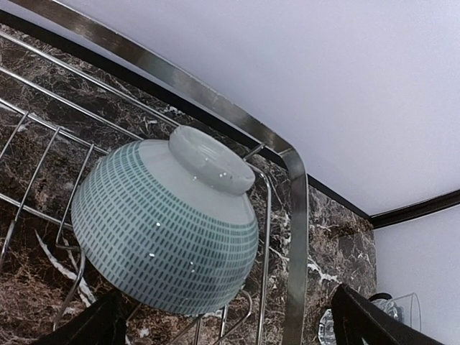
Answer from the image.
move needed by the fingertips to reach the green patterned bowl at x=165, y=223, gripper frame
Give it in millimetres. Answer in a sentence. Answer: Move the gripper 25 mm to the left, 32 mm up and 14 mm forward.
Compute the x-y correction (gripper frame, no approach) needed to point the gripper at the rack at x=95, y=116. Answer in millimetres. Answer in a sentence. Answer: The in-plane displacement from the gripper axis to the rack at x=95, y=116 amounts to 118 mm to the left and 54 mm up.
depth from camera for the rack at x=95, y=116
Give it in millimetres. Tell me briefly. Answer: Looks like 196 mm.
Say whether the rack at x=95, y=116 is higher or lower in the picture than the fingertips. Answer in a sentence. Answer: In the picture, the rack at x=95, y=116 appears higher than the fingertips.
